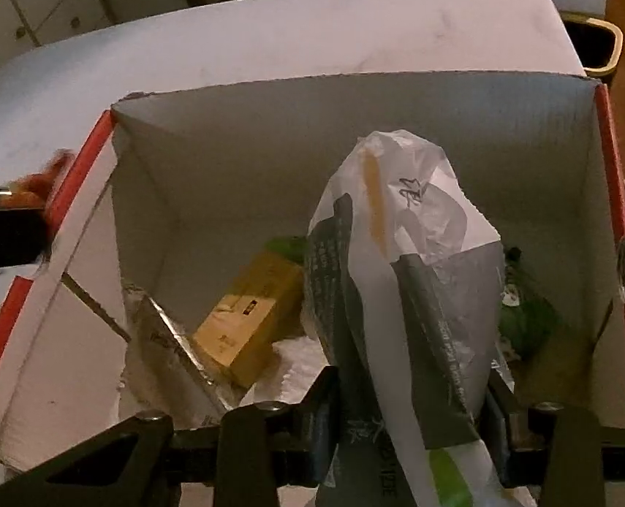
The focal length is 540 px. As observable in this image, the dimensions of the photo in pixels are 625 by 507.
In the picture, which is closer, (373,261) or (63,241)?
(373,261)

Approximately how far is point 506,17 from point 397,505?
1.496 ft

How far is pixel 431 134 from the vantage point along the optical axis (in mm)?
276

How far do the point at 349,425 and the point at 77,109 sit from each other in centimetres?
52.6

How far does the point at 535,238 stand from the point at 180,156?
0.22m

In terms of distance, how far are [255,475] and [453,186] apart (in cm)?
7.5

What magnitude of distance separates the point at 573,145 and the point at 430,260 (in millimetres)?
189

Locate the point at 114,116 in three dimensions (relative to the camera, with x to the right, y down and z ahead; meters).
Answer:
(-0.123, -0.082, 0.312)

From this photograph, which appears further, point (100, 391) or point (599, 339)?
point (100, 391)

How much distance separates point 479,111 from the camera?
10.13 inches

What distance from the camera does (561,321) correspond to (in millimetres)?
255

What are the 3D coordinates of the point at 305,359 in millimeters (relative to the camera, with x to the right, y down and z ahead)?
(-4, 54, 278)

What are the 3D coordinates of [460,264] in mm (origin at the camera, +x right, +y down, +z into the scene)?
(31, 2, 111)

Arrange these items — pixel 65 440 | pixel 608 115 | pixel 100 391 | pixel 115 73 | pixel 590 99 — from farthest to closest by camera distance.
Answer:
pixel 115 73
pixel 100 391
pixel 65 440
pixel 590 99
pixel 608 115

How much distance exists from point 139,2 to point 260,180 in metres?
1.23

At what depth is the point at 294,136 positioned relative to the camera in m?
0.30

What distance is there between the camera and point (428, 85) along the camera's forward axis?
0.834ft

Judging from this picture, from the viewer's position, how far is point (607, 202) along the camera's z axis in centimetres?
19.9

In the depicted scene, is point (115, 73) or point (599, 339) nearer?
point (599, 339)

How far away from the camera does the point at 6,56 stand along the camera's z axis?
3.193 ft

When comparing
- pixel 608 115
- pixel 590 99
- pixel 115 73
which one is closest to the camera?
pixel 608 115

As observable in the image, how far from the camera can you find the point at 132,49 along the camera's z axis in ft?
1.90

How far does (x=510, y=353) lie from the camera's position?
0.25 meters
